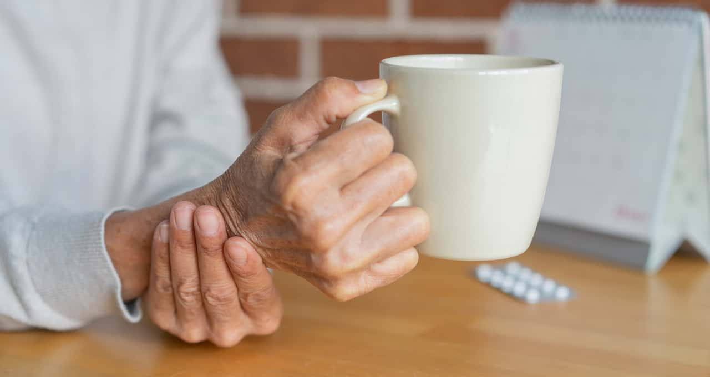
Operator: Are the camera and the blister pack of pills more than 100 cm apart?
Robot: nope
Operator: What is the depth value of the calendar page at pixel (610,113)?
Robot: 81.7 cm
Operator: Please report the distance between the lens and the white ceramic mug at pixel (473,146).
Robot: 55.9 cm
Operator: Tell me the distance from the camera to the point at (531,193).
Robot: 57.9 cm
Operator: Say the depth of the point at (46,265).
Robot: 66.0 cm
